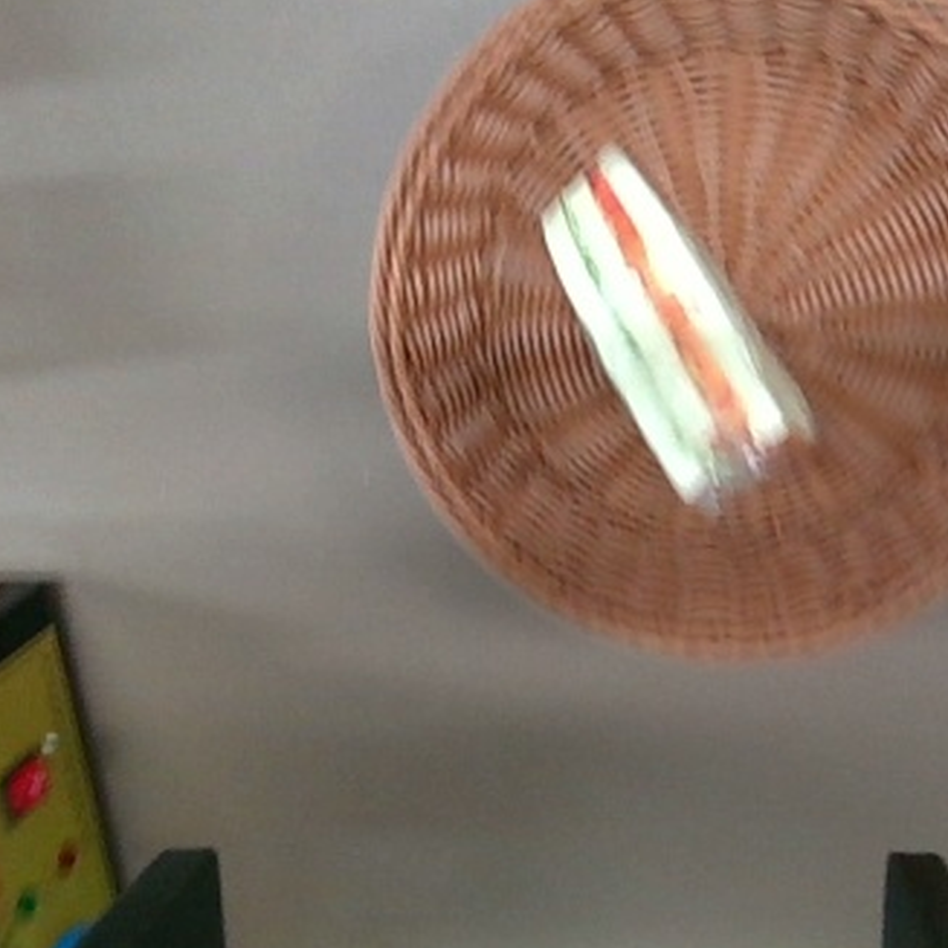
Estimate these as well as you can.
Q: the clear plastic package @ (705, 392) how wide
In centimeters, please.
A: About 5.5 cm
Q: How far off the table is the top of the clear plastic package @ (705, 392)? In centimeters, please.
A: About 13.0 cm
